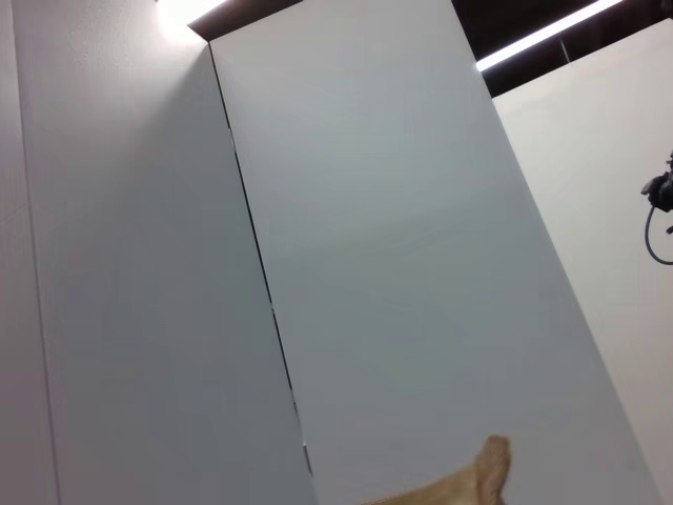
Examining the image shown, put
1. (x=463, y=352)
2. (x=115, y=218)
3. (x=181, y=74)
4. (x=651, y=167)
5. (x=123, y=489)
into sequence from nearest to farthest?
1. (x=123, y=489)
2. (x=115, y=218)
3. (x=463, y=352)
4. (x=181, y=74)
5. (x=651, y=167)

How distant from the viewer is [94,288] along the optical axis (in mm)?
655

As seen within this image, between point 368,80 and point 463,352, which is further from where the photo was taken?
point 368,80

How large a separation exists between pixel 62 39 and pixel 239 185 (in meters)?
0.349

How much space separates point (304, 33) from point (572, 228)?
2047 millimetres

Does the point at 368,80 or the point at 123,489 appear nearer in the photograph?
the point at 123,489

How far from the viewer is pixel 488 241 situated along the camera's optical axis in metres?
0.893

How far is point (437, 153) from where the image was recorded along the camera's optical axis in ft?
3.114

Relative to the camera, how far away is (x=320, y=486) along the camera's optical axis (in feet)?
2.895

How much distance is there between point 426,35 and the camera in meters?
1.002

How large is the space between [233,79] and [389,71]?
10.91 inches

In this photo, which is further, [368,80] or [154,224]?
[368,80]

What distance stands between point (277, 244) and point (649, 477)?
1.928ft

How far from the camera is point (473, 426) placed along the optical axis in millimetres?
838

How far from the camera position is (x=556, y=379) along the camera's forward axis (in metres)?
0.820

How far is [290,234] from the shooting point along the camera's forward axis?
99.8 centimetres

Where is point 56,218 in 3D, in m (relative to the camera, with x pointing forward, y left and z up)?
(0.645, 0.273, 0.037)

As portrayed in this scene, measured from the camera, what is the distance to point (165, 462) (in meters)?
0.648

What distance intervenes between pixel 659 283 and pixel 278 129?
6.923ft

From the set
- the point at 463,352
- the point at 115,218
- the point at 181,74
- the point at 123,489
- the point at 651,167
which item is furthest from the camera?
the point at 651,167

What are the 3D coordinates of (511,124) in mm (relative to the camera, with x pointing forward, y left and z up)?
(3049, -862, 619)

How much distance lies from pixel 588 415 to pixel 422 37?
1.972ft

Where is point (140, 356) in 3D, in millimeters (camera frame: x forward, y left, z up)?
(676, 198, -106)
